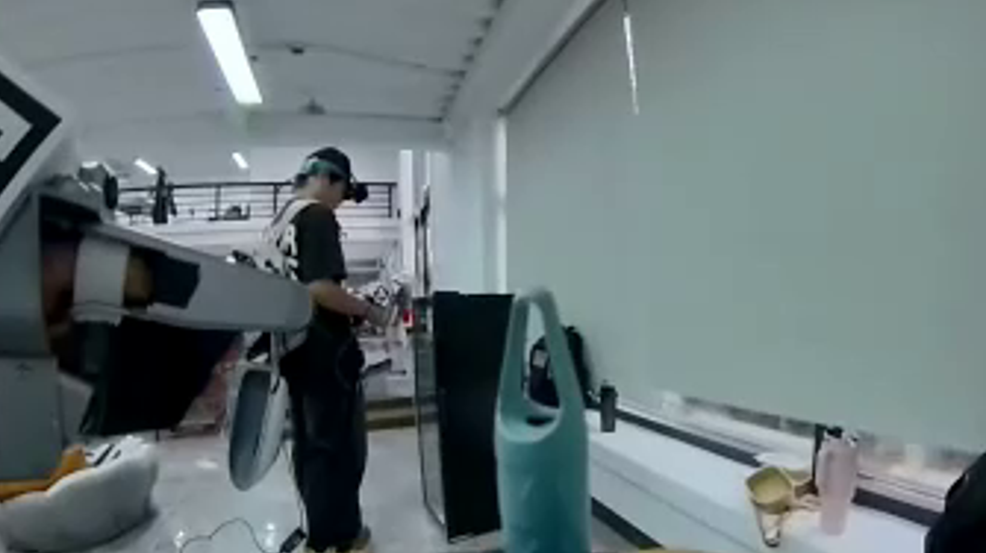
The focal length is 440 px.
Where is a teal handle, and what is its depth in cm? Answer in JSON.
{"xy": [540, 445], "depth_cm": 10.1}
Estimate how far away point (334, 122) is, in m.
3.562
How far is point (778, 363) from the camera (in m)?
1.270
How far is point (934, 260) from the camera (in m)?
0.831
